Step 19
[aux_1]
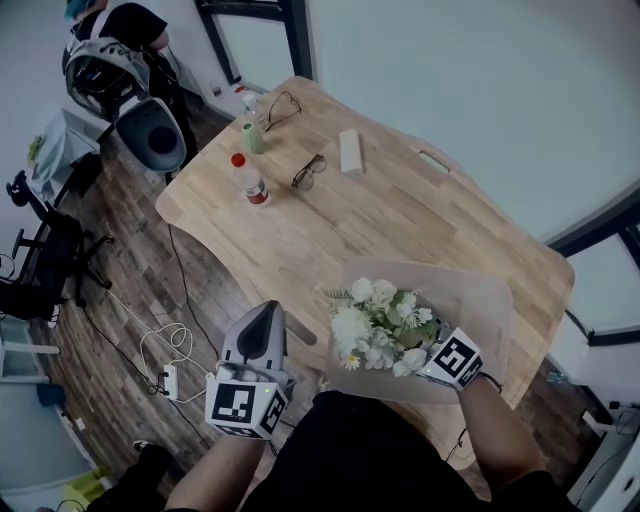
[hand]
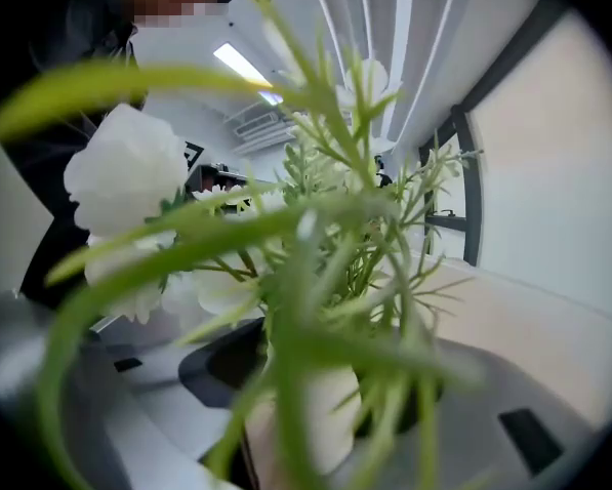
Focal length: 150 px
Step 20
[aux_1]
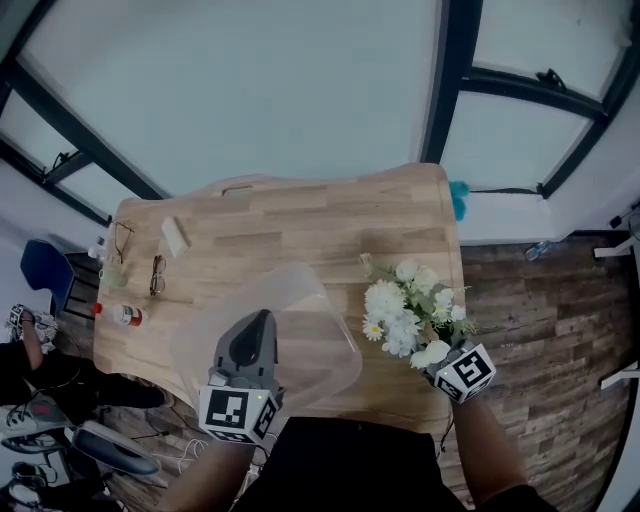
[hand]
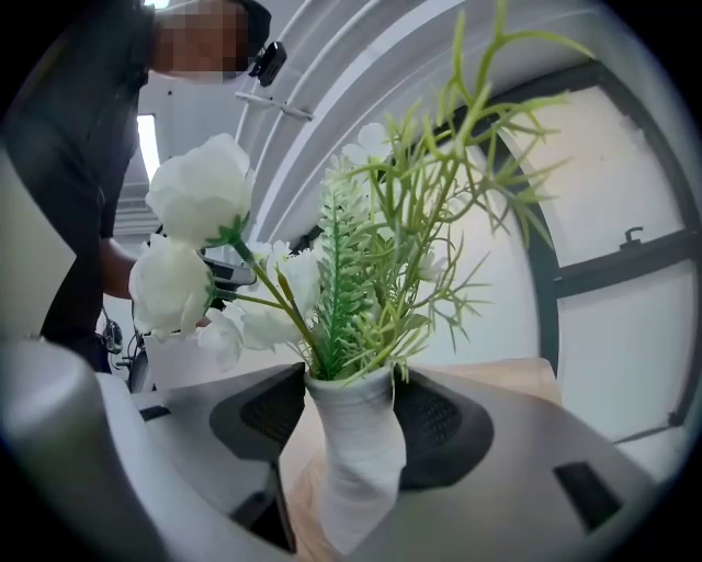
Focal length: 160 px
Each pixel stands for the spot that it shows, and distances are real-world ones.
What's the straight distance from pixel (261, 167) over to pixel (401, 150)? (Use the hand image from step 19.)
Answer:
2.69 meters
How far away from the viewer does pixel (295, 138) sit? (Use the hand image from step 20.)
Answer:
0.76 meters
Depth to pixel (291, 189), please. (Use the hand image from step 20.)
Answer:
1.21 meters
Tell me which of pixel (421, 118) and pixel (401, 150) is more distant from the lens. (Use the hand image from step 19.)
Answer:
Pixel (401, 150)
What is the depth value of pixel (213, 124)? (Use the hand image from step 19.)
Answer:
2.40 meters
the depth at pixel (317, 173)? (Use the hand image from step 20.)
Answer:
0.97 meters
